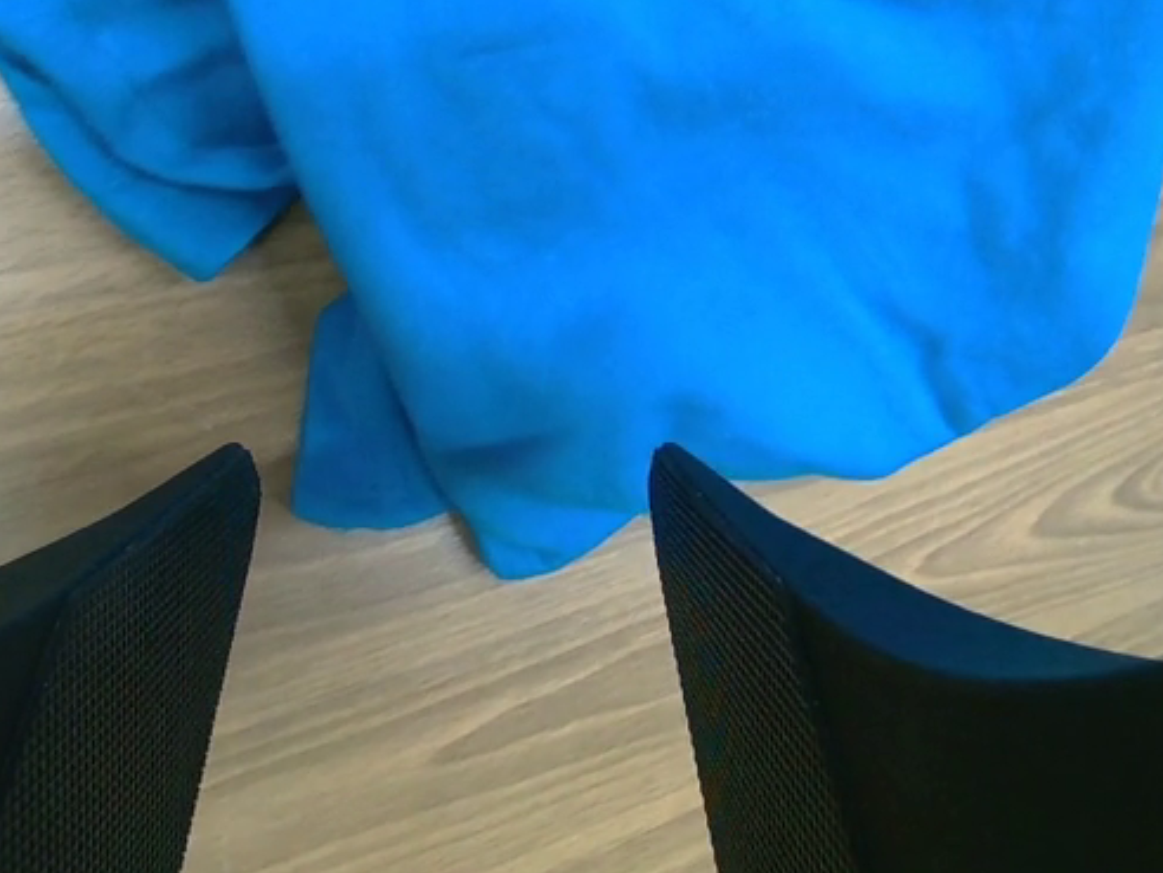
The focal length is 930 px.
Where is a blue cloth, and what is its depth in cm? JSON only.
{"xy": [729, 114], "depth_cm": 16.3}
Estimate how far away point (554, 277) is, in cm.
16.2
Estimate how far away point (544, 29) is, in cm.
14.7
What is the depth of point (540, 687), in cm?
21.4
